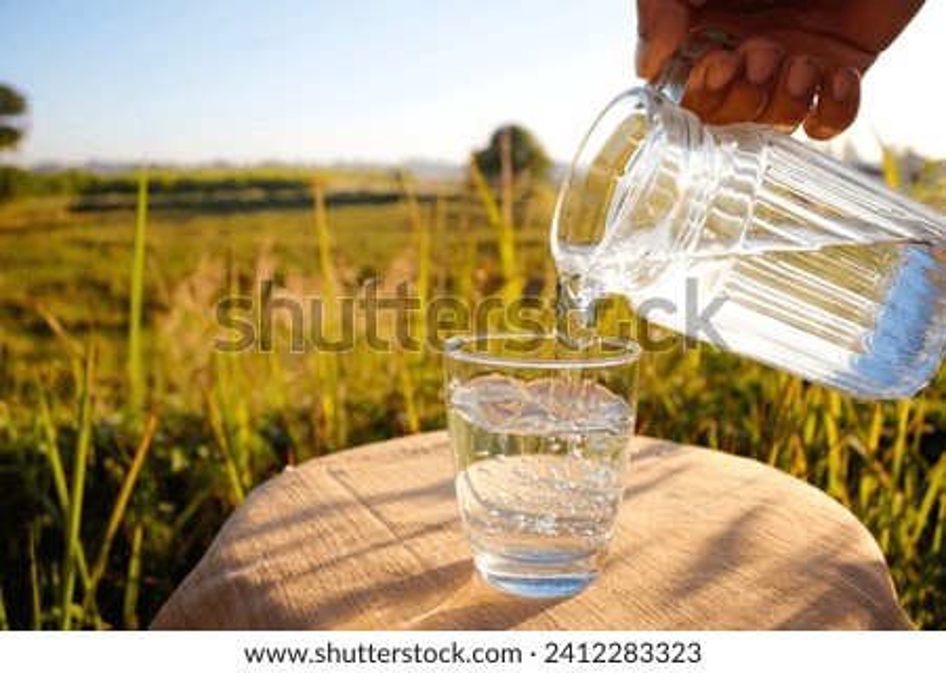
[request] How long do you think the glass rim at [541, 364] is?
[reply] approx. 75 millimeters
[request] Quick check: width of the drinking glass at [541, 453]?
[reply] approx. 64 millimeters
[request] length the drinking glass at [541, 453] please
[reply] approx. 96 millimeters
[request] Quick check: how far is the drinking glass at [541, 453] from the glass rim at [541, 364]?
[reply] approx. 33 millimeters
